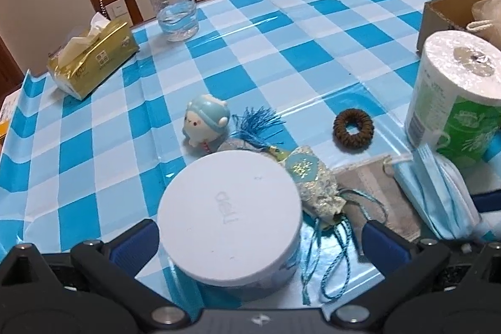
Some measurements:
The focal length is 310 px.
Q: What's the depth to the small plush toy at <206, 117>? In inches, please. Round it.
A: Around 12 in.
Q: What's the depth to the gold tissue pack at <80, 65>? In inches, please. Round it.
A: Around 16 in.
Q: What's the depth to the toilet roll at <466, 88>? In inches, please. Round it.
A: Around 8 in.
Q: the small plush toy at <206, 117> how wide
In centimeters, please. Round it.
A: Probably around 4 cm.
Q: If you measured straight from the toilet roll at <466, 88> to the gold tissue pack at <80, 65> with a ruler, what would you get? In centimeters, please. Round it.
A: I'd say 48 cm.
